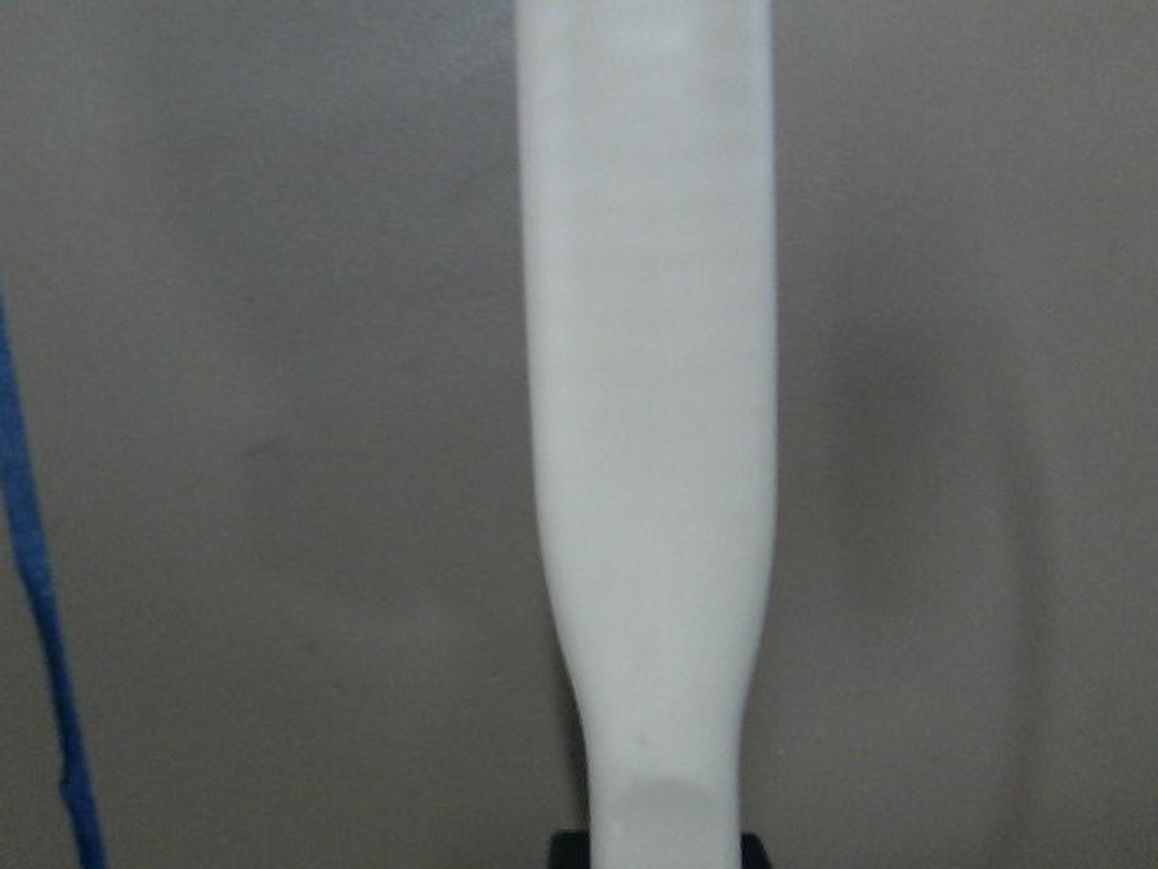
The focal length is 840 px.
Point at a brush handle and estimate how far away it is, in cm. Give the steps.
Pixel: (645, 95)
Edges: (534, 436), (773, 431)
Apparent size = √((773 - 534)² + (436 - 431)²) = 239 px
Actual size ≈ 3.4 cm
Distance from the camera = focal length · actual size / apparent size = 840 · 3.4 / 239 = 11.9 cm
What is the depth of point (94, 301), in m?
0.23
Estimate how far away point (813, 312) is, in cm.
23.4
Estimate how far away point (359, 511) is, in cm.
23.7
